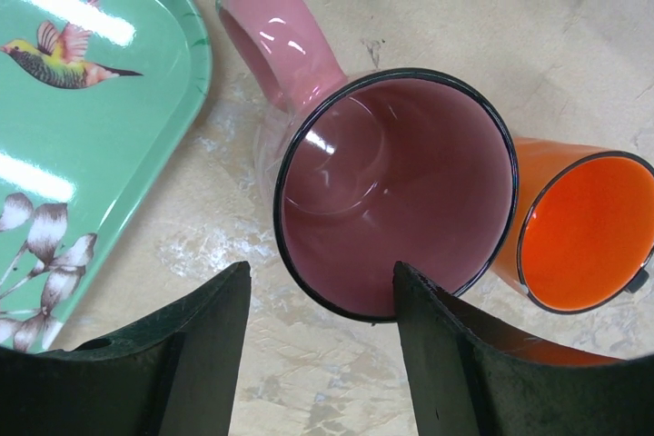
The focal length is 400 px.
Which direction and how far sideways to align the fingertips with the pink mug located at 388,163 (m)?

right: 0.036 m

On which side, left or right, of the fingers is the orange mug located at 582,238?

right

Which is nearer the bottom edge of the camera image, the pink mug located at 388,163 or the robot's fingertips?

the robot's fingertips

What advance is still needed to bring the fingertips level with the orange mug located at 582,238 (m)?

approx. 0.075 m

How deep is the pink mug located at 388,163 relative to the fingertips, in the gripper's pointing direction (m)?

approx. 0.082 m

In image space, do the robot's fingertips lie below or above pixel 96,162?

below

